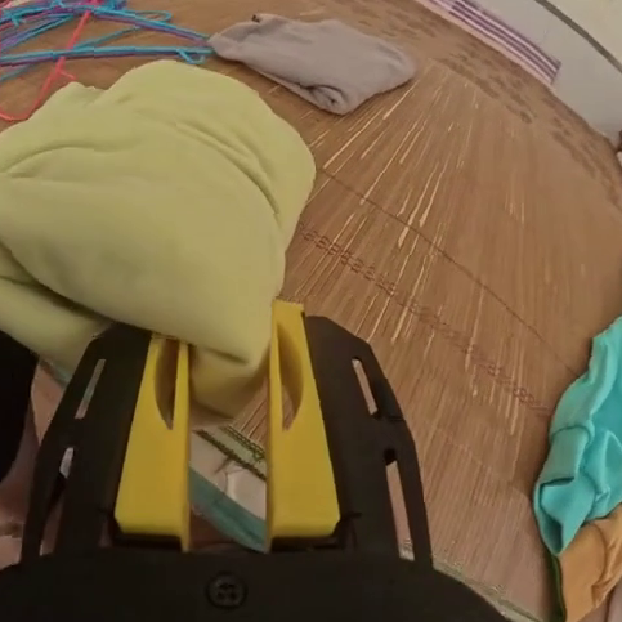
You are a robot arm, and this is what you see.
Prompt: How far into the scene is the point at (141, 460), counting from the camera?
Response: about 0.064 meters

Prompt: How far away does the point at (510, 357) sit from the point where this was shot?
Response: about 0.370 meters

Prompt: what depth is the point at (482, 577) at
Response: about 0.241 meters

Prompt: Can you tell how far the point at (383, 236) is from the camera?
Response: about 0.379 meters

Prompt: From where the camera sits, does the point at (339, 240) lie nearer than the point at (229, 486)?
Response: nope

Prompt: Please report the distance between the lens and the point at (120, 568).
Response: about 0.042 meters

